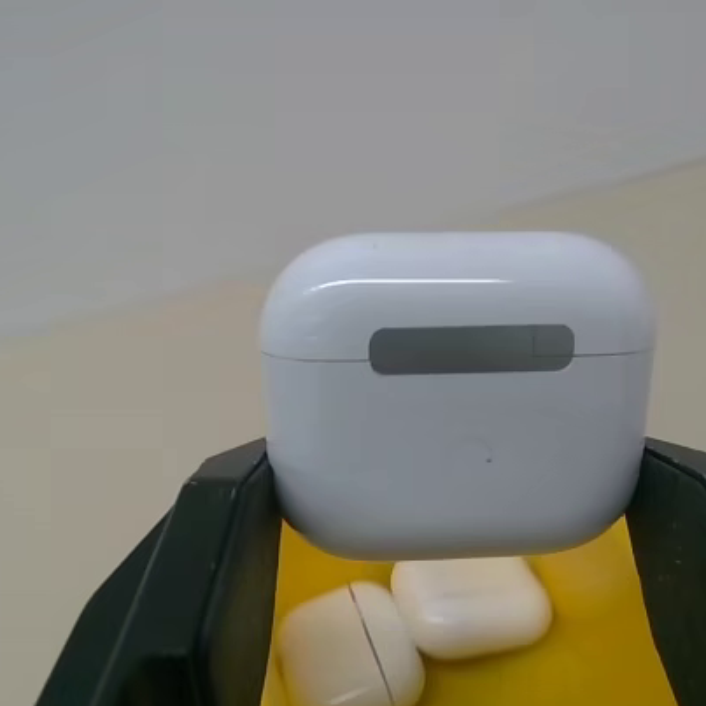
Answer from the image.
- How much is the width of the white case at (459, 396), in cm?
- Around 4.7 cm across.
